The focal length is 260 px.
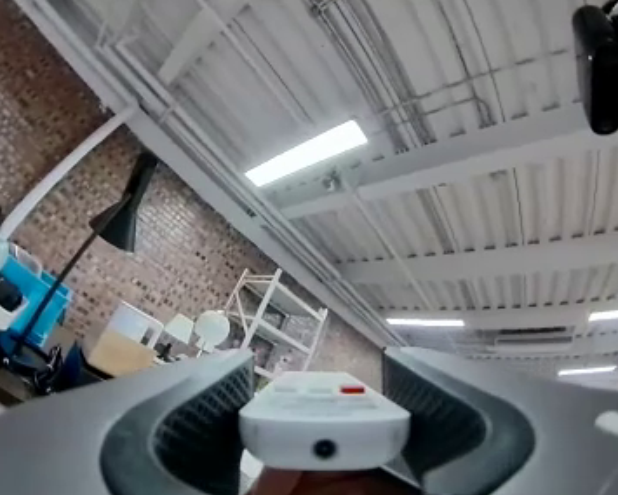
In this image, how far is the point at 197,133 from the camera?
231.7 centimetres

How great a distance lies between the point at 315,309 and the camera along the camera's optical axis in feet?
13.326

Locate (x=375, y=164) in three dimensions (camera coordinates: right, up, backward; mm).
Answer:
(611, 756, -2305)

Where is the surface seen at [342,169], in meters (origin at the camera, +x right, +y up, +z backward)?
(0.334, 0.778, -2.562)

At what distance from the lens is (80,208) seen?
1877mm

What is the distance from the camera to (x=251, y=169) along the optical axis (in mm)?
2129

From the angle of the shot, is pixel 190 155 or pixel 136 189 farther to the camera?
pixel 190 155

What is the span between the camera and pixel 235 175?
8.646 feet

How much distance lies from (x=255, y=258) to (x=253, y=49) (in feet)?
7.552

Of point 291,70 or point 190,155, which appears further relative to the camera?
point 190,155

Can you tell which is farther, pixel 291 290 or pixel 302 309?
pixel 291 290

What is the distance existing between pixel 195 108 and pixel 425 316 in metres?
4.671

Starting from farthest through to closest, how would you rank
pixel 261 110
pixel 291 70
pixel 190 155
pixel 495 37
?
pixel 190 155 → pixel 261 110 → pixel 291 70 → pixel 495 37

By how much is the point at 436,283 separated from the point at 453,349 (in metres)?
2.372

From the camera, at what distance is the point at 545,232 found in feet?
7.387

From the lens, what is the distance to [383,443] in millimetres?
70

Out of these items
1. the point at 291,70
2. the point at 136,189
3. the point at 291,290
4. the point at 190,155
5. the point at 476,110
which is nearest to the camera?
the point at 136,189

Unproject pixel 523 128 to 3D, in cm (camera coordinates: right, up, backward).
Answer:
(156.3, 83.5, -148.5)

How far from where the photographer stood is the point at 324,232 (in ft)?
11.855

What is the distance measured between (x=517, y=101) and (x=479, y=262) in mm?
1892

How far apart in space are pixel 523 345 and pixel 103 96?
6.925 meters

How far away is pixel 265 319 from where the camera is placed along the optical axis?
3.249 metres

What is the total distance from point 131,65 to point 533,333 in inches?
267.81
